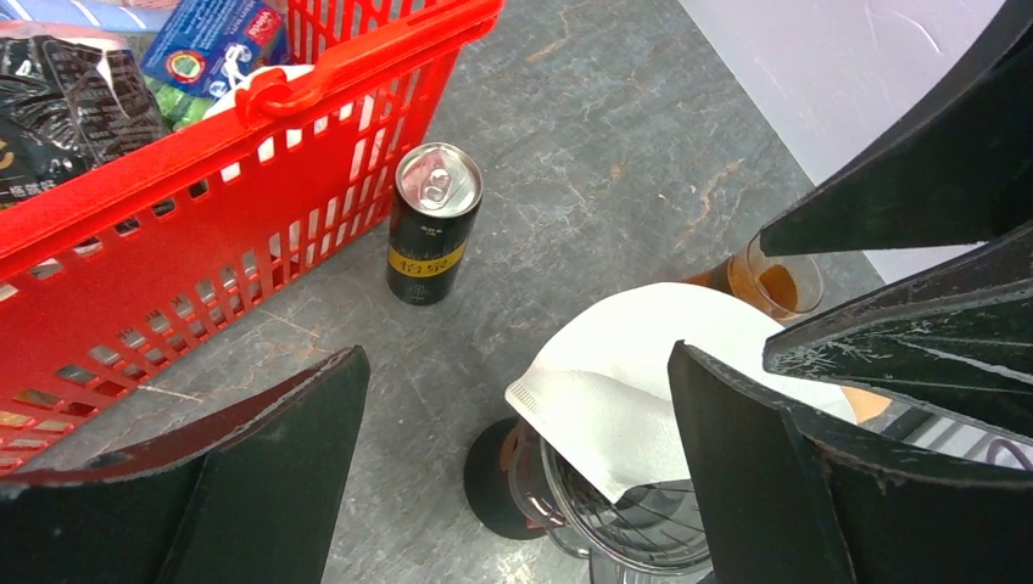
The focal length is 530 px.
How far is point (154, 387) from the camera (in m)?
0.362
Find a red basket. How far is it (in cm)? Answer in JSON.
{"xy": [112, 303], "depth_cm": 24.7}
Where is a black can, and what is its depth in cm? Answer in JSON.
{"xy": [435, 207], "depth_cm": 31.8}
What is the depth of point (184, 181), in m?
0.198
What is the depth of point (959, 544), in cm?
5.4
